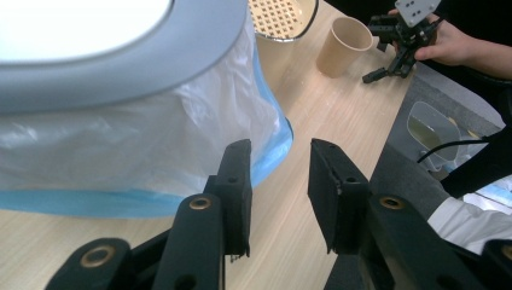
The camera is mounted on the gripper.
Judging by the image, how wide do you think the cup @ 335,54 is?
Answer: Around 0.057 m
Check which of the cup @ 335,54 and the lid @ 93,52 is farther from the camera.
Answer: The cup
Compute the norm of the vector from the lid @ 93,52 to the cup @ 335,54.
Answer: Around 0.395 m
